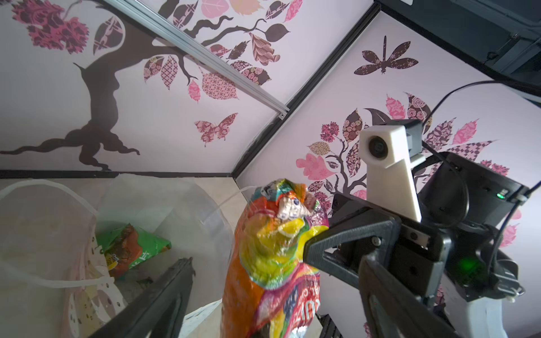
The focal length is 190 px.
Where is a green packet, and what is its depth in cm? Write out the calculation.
Location: (130, 245)
Endpoints: (127, 224), (141, 262)
Apparent span = sqrt((141 - 127)^2 + (262 - 224)^2) = 40 px
Real span: about 6.8 cm
Distance = focal length * real span / apparent span = 190 * 6.8 / 40 = 32.3 cm
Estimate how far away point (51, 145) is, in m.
0.44
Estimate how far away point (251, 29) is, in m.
0.53
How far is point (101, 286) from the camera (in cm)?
19.5
